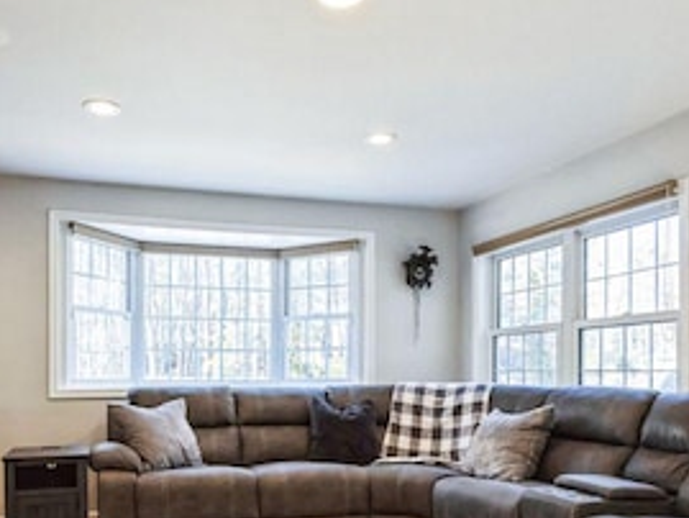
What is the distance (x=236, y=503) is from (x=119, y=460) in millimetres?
725

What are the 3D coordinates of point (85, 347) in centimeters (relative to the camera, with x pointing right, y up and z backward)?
(-192, -66, -447)

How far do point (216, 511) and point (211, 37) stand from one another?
2.46 meters

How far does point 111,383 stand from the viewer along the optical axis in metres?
4.50

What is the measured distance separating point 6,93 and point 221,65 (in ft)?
3.63

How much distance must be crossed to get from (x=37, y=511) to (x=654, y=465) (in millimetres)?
3196

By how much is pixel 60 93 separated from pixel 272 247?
242 centimetres

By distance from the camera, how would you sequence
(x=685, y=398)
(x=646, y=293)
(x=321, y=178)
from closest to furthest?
(x=685, y=398) → (x=646, y=293) → (x=321, y=178)

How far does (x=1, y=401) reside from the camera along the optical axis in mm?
4041

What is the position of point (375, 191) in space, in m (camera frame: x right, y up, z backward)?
(0.20, 0.47, -5.02)

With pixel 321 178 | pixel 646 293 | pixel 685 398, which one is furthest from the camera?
pixel 321 178

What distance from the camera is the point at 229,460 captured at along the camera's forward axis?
412 centimetres

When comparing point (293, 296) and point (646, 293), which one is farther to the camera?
point (293, 296)

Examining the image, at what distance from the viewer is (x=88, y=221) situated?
4.52 metres

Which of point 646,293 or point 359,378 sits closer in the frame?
point 646,293

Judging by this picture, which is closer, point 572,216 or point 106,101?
point 106,101

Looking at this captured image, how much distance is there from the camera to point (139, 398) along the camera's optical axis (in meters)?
4.06

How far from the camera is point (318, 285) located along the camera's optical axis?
5314 mm

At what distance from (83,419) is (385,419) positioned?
2.17m

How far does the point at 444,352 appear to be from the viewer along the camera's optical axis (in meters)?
5.46

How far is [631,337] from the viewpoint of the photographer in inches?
156

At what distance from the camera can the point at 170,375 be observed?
482 cm

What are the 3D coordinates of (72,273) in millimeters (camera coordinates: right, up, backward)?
(-1974, -119, -4446)
